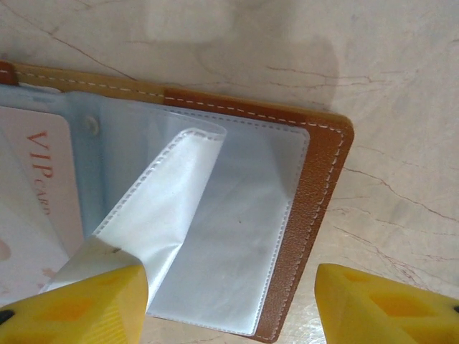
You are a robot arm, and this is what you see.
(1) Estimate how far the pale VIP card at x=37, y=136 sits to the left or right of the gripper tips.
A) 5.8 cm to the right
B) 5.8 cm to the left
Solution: B)
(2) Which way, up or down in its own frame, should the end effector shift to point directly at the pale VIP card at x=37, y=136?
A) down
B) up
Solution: B)
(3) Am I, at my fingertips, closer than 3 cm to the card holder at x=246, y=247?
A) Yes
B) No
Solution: A)
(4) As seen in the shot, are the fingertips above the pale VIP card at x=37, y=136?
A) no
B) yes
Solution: A)
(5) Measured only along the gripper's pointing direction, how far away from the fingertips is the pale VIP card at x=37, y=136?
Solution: 1.2 cm.
